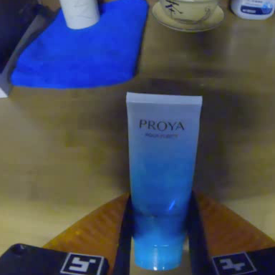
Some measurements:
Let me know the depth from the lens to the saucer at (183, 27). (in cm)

The camera is separated from the saucer at (183, 27) by 22.0 centimeters.

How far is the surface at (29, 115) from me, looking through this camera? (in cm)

The surface at (29, 115) appears at a camera distance of 20.2 centimeters.

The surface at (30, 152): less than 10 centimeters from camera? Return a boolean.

False

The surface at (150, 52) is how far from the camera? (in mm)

The surface at (150, 52) sits 223 millimeters from the camera.

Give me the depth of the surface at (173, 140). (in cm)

From where the picture was taken, the surface at (173, 140) is about 10.7 centimeters away.

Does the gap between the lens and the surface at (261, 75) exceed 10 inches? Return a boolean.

False

